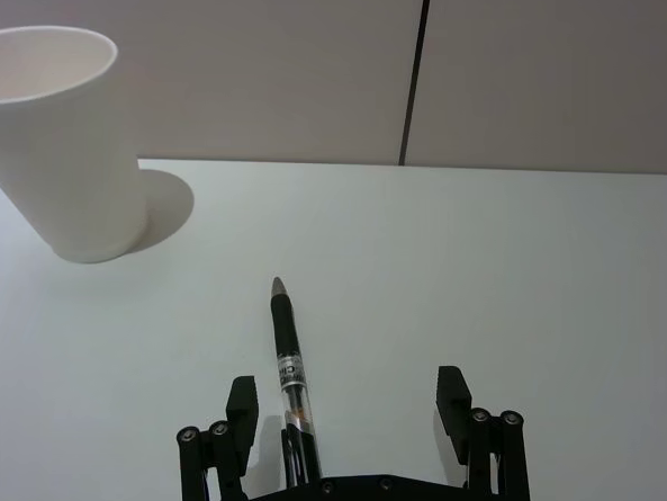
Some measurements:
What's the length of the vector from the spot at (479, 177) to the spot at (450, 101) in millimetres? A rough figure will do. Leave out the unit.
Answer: 65
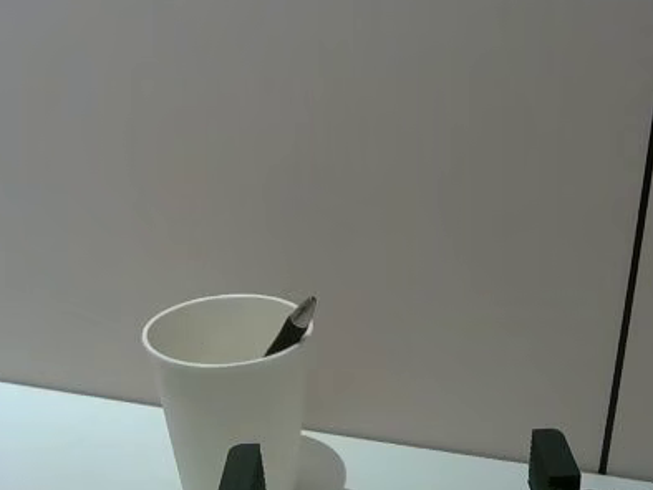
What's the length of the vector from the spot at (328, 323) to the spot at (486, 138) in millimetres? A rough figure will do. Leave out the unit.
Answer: 156
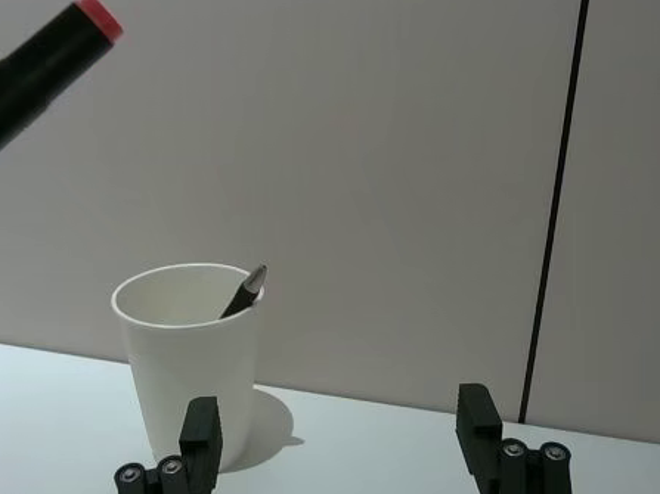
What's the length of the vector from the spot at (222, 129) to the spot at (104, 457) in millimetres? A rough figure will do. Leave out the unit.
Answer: 232
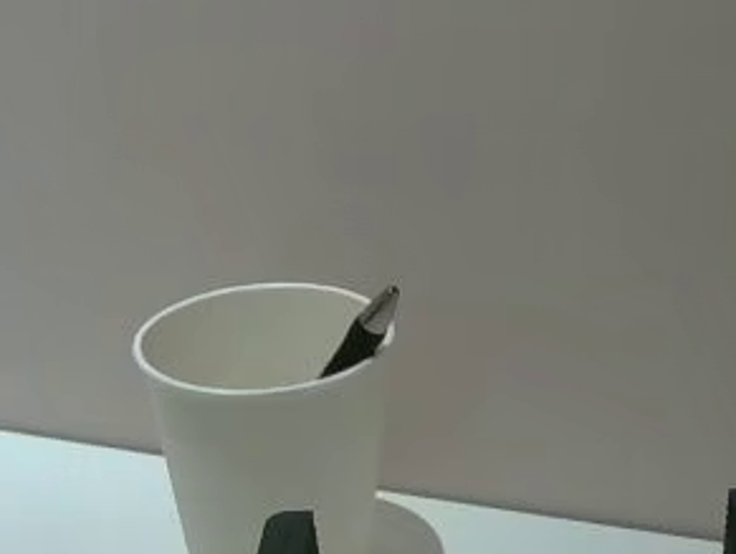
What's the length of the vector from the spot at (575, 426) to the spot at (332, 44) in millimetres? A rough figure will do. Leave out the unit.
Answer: 187
